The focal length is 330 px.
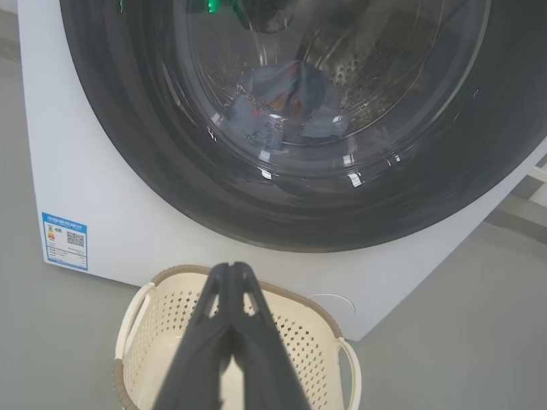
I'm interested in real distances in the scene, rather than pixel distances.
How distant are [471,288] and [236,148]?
92.9 cm

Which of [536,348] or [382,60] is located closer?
[382,60]

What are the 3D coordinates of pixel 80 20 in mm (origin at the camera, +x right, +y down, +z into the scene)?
(-184, -178, 311)

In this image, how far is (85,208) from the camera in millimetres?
470

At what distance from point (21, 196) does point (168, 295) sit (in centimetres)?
42.8

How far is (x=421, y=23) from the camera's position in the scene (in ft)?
1.23

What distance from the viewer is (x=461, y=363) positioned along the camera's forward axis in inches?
29.70

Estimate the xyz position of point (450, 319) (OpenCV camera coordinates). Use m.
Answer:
(0.460, 0.299, 0.872)

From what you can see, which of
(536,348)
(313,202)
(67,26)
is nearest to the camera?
(67,26)

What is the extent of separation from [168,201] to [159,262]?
0.16 meters

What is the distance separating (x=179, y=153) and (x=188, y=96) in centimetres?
6.6

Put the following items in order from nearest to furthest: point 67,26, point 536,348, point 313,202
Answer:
point 67,26 → point 313,202 → point 536,348

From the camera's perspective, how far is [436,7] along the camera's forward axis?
36.0 centimetres

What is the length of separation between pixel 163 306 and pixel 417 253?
0.41 m

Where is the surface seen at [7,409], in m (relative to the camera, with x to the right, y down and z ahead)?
(-0.346, 0.266, 0.368)

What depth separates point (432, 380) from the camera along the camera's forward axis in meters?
0.69

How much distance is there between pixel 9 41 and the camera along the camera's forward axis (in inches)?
38.12

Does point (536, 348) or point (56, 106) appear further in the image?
point (536, 348)

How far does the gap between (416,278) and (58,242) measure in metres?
0.59

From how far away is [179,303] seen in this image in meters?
0.52

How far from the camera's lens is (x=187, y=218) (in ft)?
1.57

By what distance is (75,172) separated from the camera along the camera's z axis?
43.5 centimetres

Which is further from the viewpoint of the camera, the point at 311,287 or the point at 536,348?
the point at 536,348
